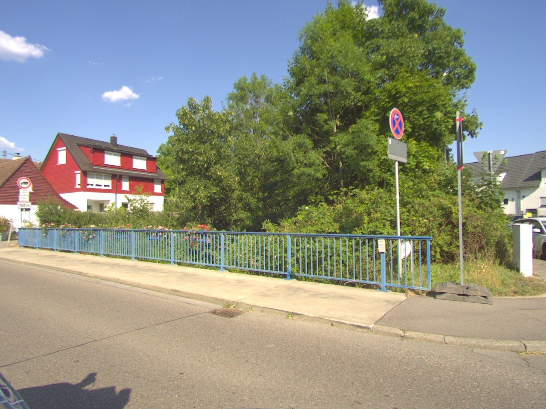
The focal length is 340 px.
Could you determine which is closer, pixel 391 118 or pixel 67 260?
pixel 391 118

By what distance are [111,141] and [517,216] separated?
41226 mm

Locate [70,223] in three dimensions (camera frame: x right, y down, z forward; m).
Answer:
(-10.51, 0.95, 17.23)

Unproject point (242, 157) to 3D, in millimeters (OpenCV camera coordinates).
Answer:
(-1909, -2763, 20763)

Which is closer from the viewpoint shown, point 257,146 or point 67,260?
point 67,260

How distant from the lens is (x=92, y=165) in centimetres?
3471

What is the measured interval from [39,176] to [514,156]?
201 feet

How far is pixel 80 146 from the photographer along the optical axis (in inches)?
1395

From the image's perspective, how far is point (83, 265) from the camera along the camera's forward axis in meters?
10.3

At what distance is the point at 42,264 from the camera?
10.8m

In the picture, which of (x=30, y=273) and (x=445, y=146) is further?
(x=445, y=146)

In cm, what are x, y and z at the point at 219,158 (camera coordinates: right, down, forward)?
(-290, -239, 1822)

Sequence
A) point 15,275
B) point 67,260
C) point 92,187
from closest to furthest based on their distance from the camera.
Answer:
point 15,275, point 67,260, point 92,187

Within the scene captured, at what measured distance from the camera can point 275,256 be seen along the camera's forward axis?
30.5 feet

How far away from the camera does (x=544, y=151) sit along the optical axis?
48.7m

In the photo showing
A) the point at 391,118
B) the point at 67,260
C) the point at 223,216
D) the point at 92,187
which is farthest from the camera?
the point at 92,187

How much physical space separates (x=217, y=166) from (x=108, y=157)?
77.6 feet

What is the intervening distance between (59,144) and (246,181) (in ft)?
86.5

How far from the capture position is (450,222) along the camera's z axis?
8.47m

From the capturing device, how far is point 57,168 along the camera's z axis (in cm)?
3587

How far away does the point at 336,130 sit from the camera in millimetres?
14614

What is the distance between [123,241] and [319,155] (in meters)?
7.85

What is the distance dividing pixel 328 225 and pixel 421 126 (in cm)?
656
